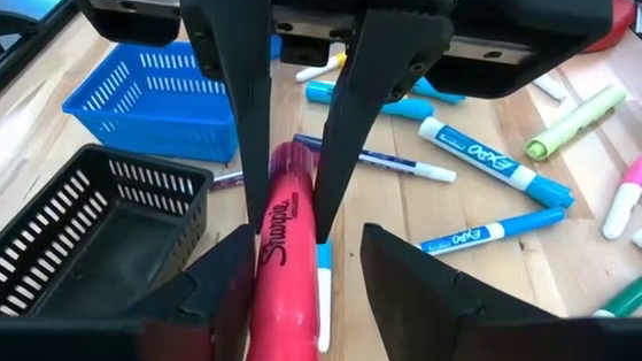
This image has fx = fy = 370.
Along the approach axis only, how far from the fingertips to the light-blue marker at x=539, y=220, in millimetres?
Projected onto the approach axis, the distance from the fingertips to the light-blue marker at x=539, y=220 comes to 132 mm.
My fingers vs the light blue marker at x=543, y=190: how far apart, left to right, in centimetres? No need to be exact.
The off-center distance of the light blue marker at x=543, y=190 from the gripper centerline is 18 cm to the right.
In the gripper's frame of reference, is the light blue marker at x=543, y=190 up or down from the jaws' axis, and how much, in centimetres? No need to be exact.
The up/down offset of the light blue marker at x=543, y=190 from the tool axis, in the tool frame, is 4 cm down.
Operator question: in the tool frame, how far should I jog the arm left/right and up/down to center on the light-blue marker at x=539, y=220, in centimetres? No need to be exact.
Aligning the claw with the light-blue marker at x=539, y=220 in the end effector's frame takes 17 cm to the right and 6 cm down.
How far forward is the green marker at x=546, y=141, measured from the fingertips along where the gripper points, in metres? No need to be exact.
The along-axis distance from the fingertips to the green marker at x=546, y=141 works out to 0.19 m.
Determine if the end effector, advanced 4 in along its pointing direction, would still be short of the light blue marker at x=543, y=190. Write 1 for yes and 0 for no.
1
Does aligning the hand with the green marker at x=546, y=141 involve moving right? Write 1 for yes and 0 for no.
1
